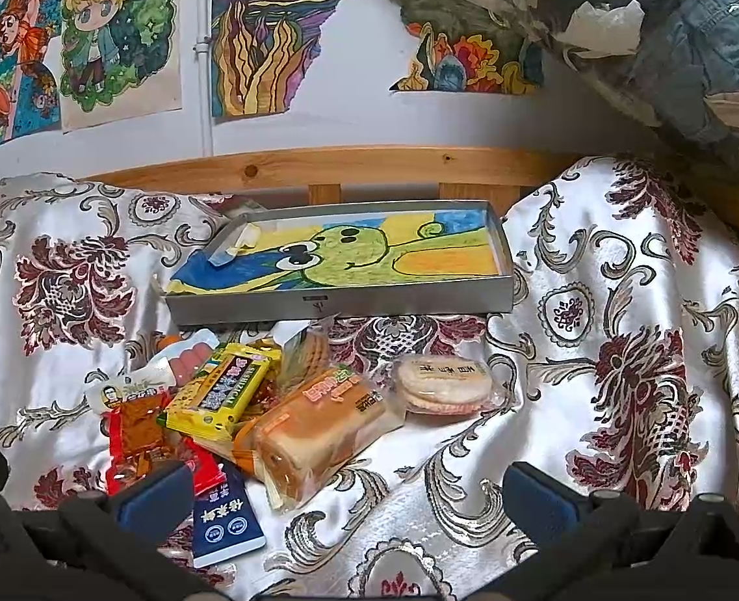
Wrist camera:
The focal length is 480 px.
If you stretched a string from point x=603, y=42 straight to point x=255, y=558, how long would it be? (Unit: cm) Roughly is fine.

55 cm.

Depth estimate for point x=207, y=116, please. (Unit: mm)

719 mm.

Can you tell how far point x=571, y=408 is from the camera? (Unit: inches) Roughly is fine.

13 in.

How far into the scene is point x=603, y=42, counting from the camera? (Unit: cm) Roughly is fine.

41 cm.

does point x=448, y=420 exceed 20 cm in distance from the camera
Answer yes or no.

Yes.

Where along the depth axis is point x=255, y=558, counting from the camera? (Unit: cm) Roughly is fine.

24 cm.

